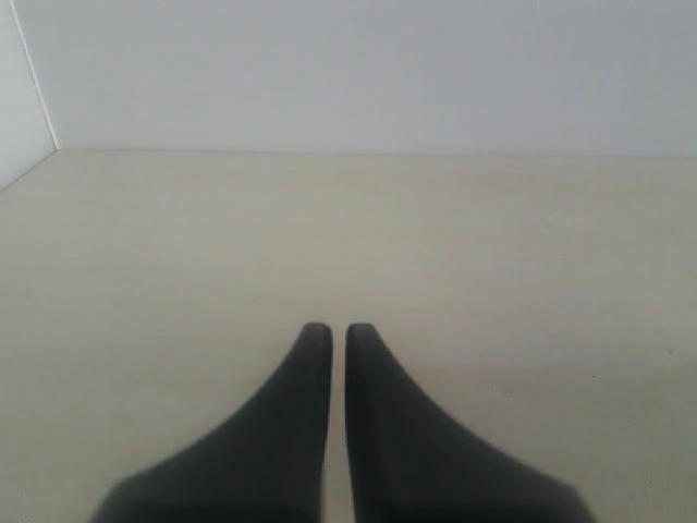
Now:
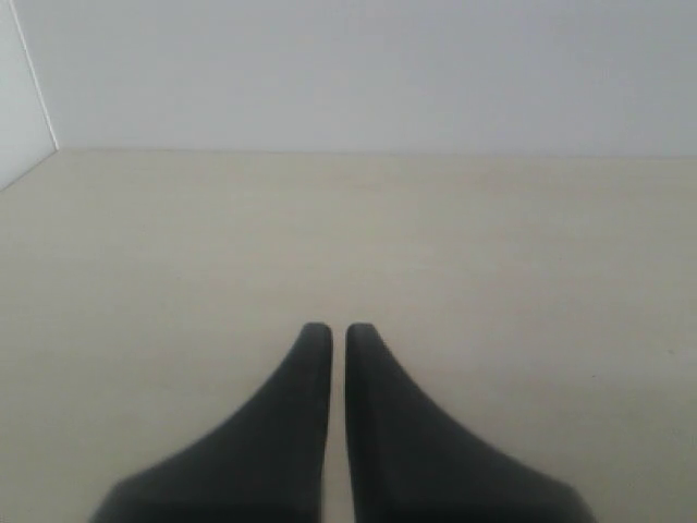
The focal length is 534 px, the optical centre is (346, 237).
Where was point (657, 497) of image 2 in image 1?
[656, 497]
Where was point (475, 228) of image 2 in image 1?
[475, 227]
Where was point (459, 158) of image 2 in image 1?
[459, 158]
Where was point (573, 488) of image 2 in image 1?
[572, 488]
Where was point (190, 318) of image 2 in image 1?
[189, 318]
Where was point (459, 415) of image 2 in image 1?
[458, 415]
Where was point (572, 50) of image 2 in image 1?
[572, 49]
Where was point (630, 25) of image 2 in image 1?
[630, 24]
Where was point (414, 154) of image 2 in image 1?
[414, 153]
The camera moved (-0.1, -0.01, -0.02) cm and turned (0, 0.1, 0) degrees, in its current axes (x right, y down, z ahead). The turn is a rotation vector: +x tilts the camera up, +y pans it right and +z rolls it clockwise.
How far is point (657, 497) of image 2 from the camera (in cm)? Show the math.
Match in image 1: (656, 497)
Lens distortion: small
Without the rotation = (656, 497) rotated by (0, -0.1, 0) degrees = (655, 497)
Disparity in x = 655 - 657 = -2 px, too small to triangulate
Depth by eye ≈ 28.9 cm
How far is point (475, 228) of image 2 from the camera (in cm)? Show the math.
Match in image 1: (475, 227)
Lens distortion: small
Without the rotation = (475, 227) rotated by (0, -0.1, 0) degrees = (474, 227)
Disparity in x = 474 - 475 = -1 px, too small to triangulate
Depth by eye ≈ 53.4 cm
